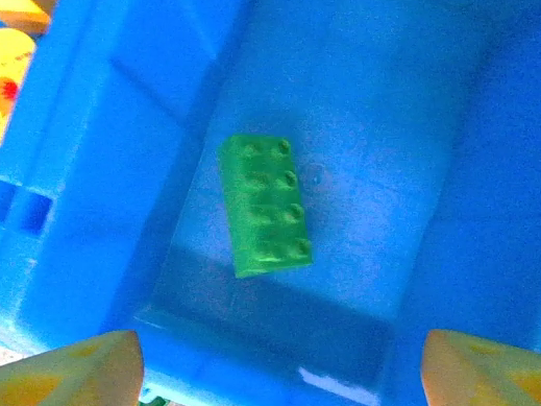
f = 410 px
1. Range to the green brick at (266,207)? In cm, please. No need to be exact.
19 centimeters
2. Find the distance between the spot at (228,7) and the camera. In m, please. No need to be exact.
0.19 meters
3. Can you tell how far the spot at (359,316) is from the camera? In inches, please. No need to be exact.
8 inches
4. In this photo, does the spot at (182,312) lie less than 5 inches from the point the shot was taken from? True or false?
false
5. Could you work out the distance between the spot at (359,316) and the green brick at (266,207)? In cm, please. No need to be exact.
8 centimeters
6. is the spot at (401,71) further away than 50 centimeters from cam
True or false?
false
